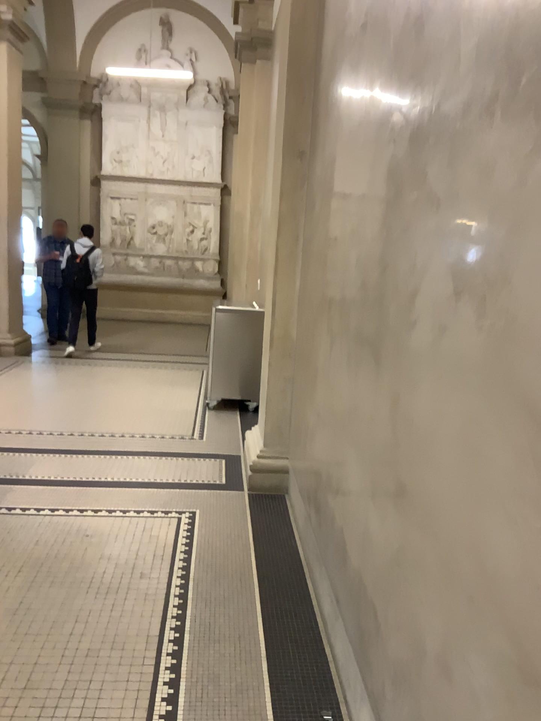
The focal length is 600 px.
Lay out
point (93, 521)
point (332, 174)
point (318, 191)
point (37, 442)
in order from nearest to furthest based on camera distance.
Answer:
point (332, 174)
point (318, 191)
point (93, 521)
point (37, 442)

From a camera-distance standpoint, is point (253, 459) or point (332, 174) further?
point (253, 459)

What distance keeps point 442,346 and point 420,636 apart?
2.26 feet

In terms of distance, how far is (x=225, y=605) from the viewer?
8.66 ft

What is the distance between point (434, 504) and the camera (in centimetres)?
138

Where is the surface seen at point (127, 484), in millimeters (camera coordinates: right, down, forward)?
(-943, 821, 3934)

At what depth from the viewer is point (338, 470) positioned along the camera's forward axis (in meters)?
2.43

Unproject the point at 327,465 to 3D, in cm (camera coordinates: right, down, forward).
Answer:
(24, 47, 265)

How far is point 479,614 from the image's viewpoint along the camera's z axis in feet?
3.68

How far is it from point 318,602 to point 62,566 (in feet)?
4.06

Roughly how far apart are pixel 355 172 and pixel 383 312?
731 mm

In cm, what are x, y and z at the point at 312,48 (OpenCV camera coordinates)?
(23, -177, 344)

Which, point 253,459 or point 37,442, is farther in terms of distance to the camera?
point 37,442

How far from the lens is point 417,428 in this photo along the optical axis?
1.53 meters

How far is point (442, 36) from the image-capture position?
58.0 inches

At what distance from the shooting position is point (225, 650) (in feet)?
7.70

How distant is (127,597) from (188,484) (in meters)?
1.35

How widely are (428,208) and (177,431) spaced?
3769 millimetres

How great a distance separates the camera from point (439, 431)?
137 centimetres

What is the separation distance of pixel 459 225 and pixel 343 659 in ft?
5.34

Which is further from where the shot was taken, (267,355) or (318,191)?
(267,355)

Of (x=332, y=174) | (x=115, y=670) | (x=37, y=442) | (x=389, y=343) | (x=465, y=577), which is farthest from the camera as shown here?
(x=37, y=442)

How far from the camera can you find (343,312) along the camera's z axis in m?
2.50
